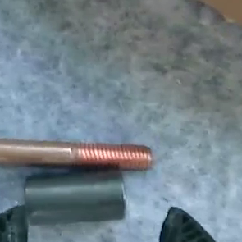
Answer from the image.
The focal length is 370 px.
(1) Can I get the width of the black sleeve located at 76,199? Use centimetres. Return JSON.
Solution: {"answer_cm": 1.8}
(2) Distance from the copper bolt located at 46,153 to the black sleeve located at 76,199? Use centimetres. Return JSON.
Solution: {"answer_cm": 2.0}
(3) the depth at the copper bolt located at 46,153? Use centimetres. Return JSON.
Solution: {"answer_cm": 13.6}
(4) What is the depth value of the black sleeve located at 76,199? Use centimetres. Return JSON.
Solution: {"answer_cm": 13.4}
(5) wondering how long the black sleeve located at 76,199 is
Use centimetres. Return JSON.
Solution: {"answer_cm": 3.7}
